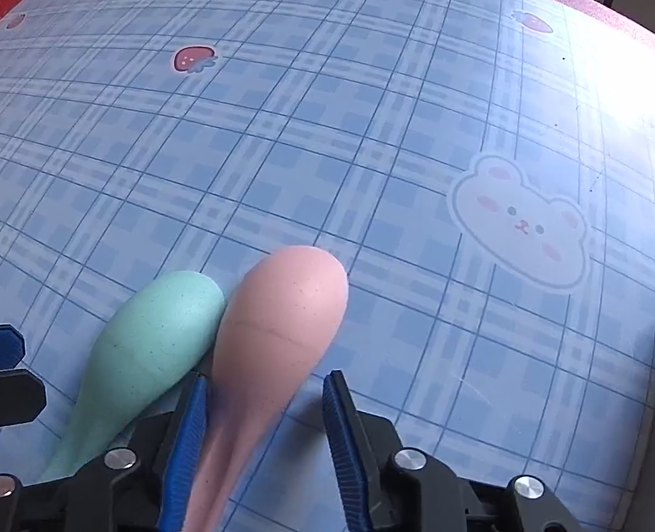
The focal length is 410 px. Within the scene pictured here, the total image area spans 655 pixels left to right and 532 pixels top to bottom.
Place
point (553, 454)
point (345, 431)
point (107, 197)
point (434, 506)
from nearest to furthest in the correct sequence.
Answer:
1. point (434, 506)
2. point (345, 431)
3. point (553, 454)
4. point (107, 197)

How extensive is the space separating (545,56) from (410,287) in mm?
183

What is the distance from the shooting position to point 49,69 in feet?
0.702

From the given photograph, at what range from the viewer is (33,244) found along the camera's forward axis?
0.510 feet

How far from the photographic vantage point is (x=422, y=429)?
124mm

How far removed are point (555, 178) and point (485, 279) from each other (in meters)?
0.067

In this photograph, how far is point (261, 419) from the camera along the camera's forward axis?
0.116 m

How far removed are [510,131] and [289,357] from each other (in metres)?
0.147

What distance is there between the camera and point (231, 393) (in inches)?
4.49

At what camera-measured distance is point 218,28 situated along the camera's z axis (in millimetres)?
214

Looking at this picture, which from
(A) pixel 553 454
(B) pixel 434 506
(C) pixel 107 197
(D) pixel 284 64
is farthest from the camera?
(D) pixel 284 64

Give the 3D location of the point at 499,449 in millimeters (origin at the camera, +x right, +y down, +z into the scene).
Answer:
(61, 61, 120)

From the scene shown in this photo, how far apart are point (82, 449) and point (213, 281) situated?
0.079m

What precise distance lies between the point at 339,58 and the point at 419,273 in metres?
0.125

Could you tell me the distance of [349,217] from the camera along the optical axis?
15.6 centimetres

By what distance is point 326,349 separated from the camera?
0.128 meters

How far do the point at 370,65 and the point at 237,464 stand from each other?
0.190 metres

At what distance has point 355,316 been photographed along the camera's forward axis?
14.0cm

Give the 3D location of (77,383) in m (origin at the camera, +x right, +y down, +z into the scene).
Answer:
(-0.094, 0.045, 0.130)

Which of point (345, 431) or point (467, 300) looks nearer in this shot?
point (345, 431)

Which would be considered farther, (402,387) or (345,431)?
(402,387)

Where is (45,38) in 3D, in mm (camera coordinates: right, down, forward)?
(-221, -193, 236)

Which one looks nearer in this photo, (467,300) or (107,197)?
(467,300)
